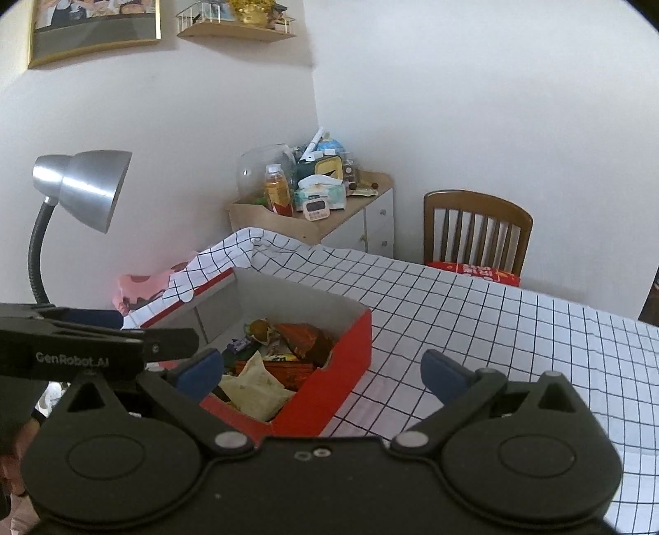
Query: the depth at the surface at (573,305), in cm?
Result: 48.3 cm.
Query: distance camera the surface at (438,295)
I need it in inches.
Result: 22.8 in.
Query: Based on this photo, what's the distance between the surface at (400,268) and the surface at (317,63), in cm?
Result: 104.2 cm.
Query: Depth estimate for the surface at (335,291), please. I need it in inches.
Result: 24.9 in.
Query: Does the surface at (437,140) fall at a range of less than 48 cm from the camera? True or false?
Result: False.
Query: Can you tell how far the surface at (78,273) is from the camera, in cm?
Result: 57.8 cm.
